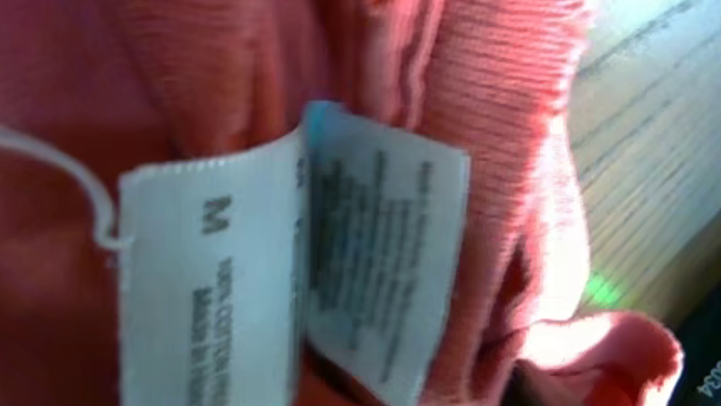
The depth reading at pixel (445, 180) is 7 cm.
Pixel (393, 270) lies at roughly 8 cm from the camera.
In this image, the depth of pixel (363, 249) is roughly 8 cm.
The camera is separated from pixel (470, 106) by 7 cm.
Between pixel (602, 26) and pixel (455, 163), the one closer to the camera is pixel (455, 163).
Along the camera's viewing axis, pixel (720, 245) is 22 cm out.
